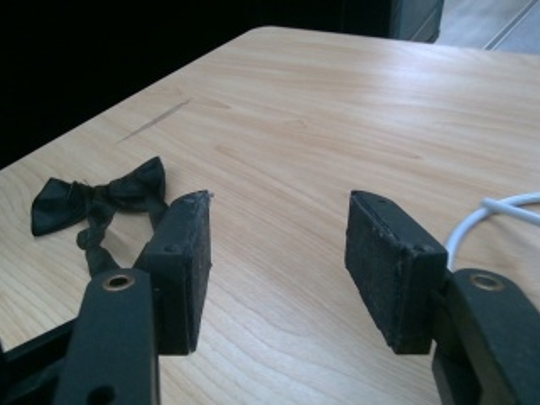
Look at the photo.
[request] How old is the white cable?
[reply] The photo doesn't show how old the cable is.
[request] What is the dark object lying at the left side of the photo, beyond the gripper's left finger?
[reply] A black bow
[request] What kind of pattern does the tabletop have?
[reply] It has a light wood-grain pattern with fine streaks.
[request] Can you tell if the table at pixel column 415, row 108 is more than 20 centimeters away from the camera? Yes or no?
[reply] Yes
